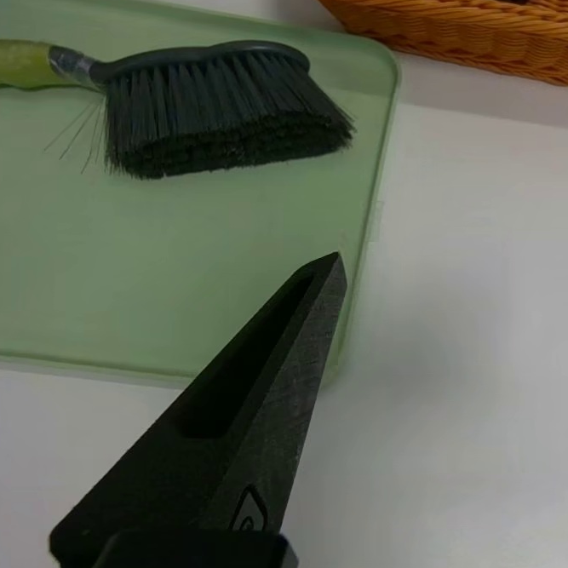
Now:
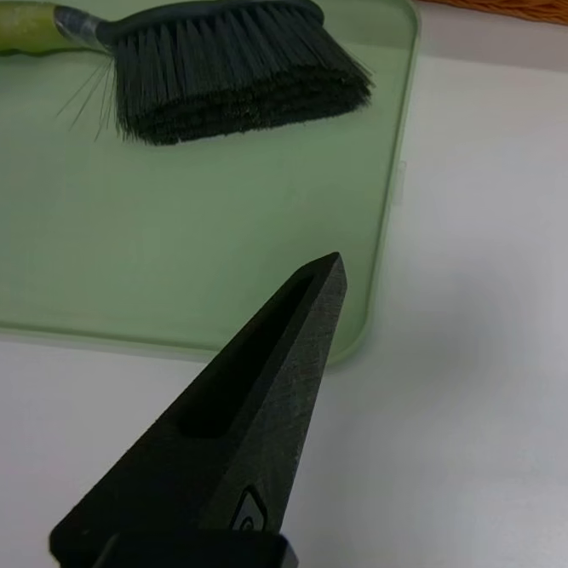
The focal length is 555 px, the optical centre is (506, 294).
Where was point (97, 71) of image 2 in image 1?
[88, 107]
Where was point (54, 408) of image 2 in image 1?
[26, 433]
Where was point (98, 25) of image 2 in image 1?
[92, 65]
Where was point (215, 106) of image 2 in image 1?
[203, 144]
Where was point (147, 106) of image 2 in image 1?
[137, 142]
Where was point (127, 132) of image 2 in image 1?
[115, 166]
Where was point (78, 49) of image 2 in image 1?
[69, 86]
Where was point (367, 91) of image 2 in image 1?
[349, 135]
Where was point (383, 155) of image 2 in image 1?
[362, 194]
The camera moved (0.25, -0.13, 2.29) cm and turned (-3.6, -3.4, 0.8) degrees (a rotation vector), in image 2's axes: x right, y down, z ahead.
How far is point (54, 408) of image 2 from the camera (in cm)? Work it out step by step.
Match in image 1: (26, 433)
Lens distortion: too large to triangulate
Depth by eye: about 30.5 cm
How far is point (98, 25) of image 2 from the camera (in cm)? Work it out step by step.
Match in image 1: (92, 65)
Lens distortion: small
With the camera's turn undone = (92, 65) rotated by (3.6, 3.4, -0.8) degrees = (128, 39)
Parallax in x = 128 - 98 = 30 px
Pixels from centre = 128 - 506 = -378 px
Depth = (focal length * move right - pixels from centre * move ahead) / parallax = (555 * 0.25 - (-378) * 2.29) / 30 = (138.75 - (-865.62)) / 30 = 1004.37 / 30 = 33.5 cm
